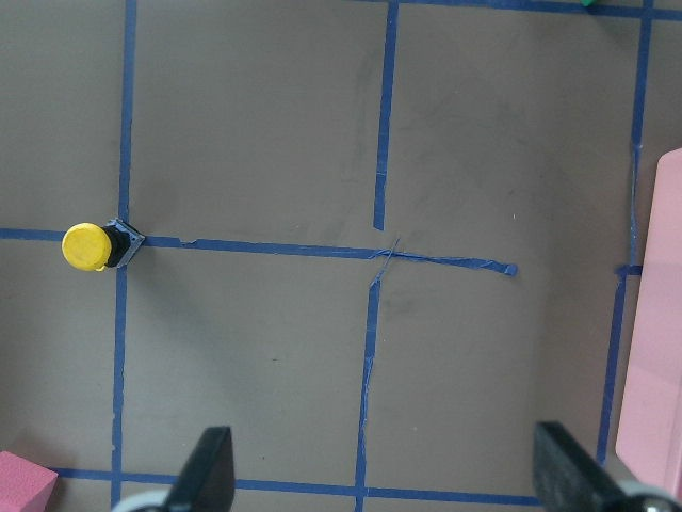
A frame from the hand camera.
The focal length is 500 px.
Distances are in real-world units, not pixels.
[INFO] the spot at pixel (487, 258) → the spot at pixel (176, 234) length: 29.7 cm
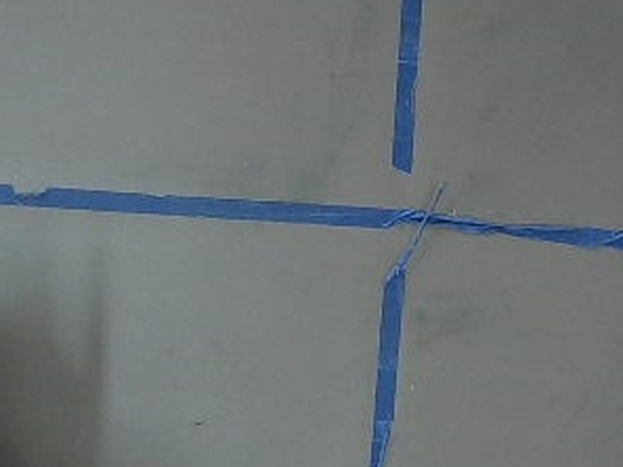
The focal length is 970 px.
[INFO] the spot at pixel (544, 172) → the spot at pixel (531, 384) length: 10.4 cm
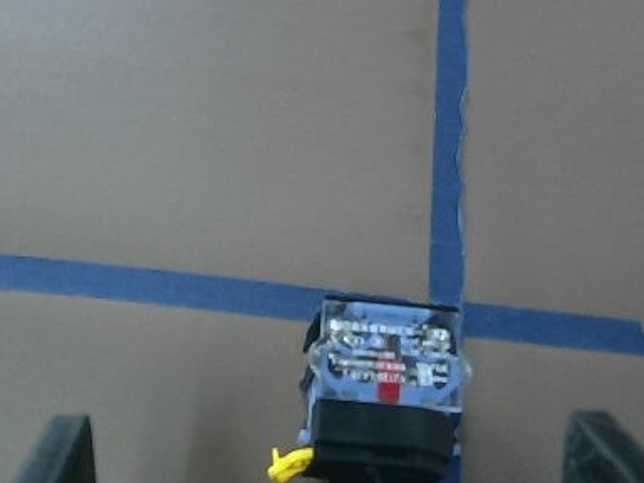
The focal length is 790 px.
[INFO] the spot at pixel (279, 358) → the spot at pixel (393, 245) length: 4.5 cm
